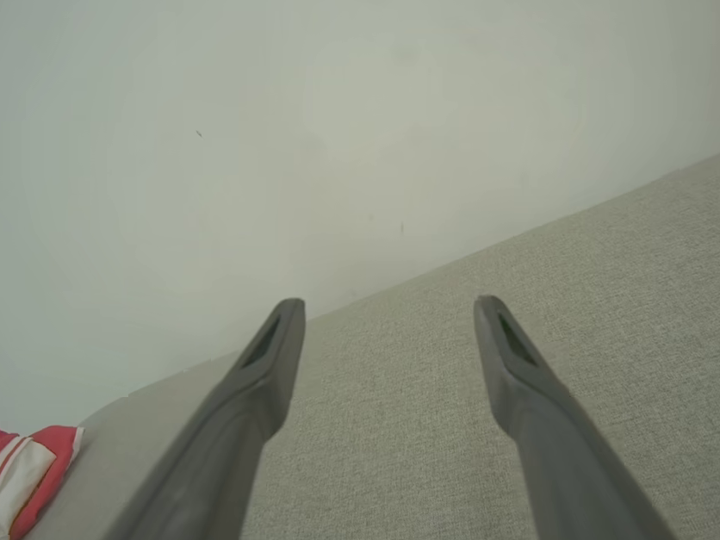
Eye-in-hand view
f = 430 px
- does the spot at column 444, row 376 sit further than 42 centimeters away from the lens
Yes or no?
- No
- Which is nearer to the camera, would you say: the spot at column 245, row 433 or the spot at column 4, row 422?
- The spot at column 245, row 433
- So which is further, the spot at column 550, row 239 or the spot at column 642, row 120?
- The spot at column 642, row 120
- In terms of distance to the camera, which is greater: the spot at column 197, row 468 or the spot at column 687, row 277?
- The spot at column 687, row 277
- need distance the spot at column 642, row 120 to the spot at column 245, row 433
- Around 60.0 centimeters
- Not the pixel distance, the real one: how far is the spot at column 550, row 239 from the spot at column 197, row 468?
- Around 37.6 centimeters
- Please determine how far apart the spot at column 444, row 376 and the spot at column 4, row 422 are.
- Around 111.6 centimeters
